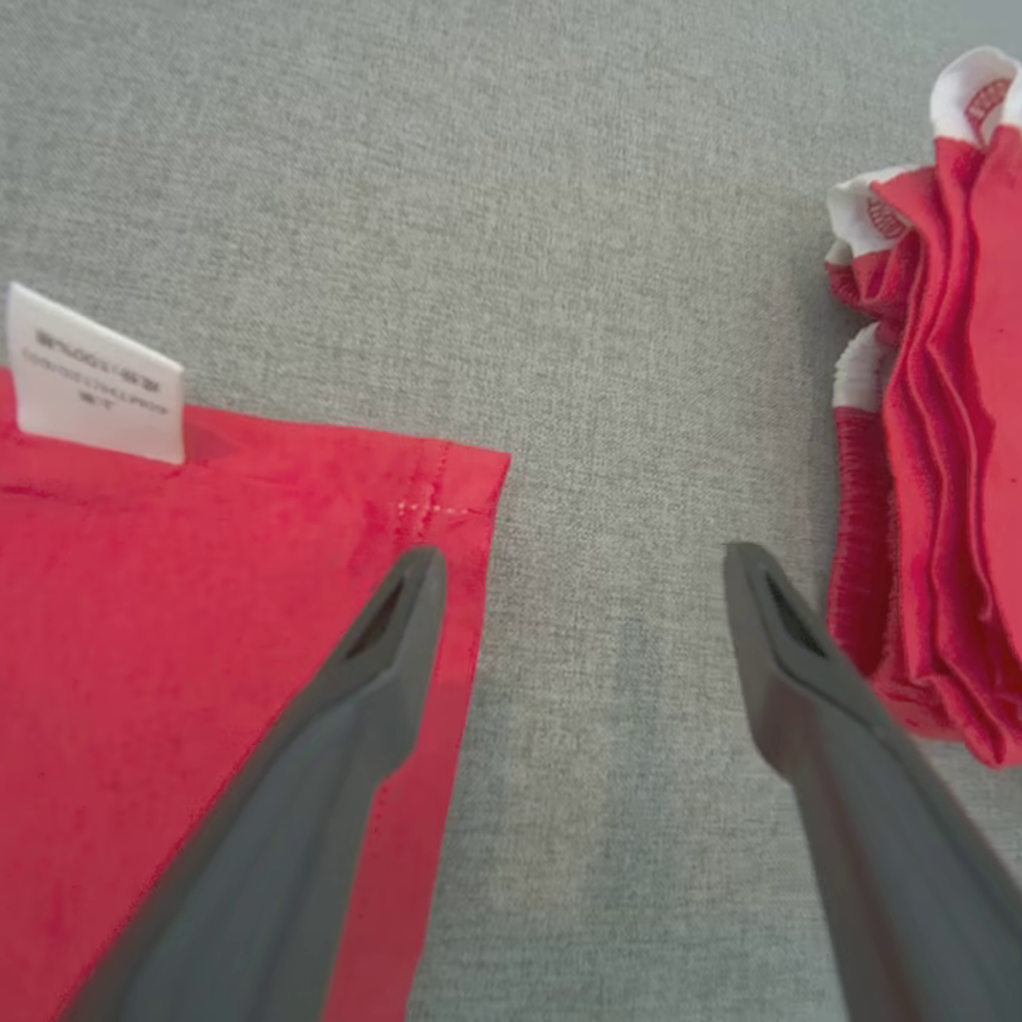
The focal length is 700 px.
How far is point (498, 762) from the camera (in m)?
0.141
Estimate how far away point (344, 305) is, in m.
0.151
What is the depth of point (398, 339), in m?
0.153
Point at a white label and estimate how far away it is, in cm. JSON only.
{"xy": [98, 388], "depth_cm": 10.8}
